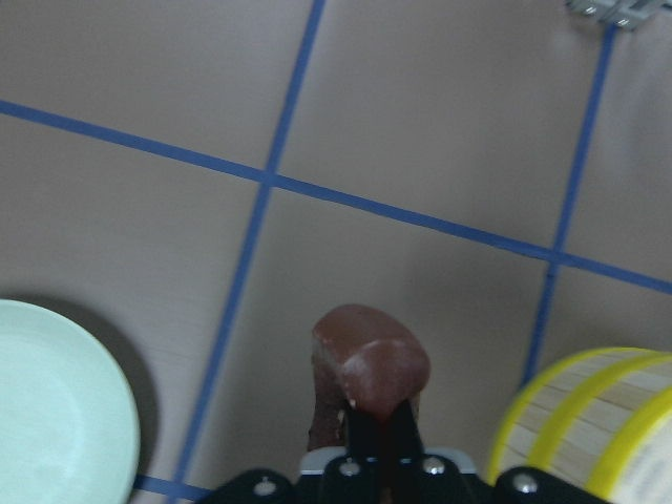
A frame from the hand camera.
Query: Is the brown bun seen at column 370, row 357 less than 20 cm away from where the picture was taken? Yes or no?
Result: yes
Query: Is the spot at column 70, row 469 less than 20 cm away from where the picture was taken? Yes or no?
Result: no
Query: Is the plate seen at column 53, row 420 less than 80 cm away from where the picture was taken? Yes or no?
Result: yes
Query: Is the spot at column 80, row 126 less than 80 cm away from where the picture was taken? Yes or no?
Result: yes
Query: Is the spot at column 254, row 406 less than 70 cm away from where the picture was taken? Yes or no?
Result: yes
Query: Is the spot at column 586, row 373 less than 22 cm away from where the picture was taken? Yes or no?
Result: no
